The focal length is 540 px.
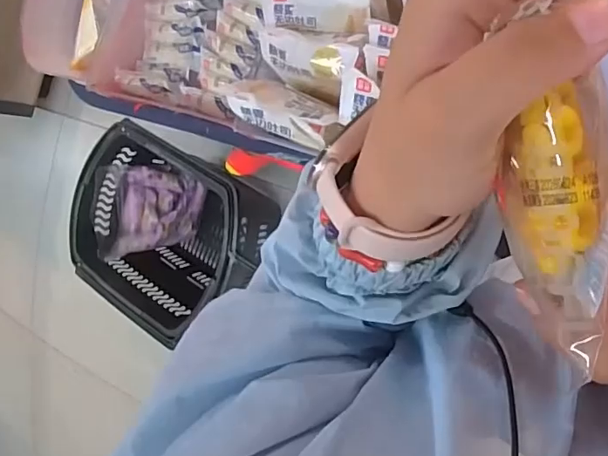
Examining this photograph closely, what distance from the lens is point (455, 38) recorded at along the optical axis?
0.136 metres

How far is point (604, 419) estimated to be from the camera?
0.626 feet

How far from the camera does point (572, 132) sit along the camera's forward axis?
134 mm

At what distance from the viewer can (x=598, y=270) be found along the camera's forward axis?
0.455 ft
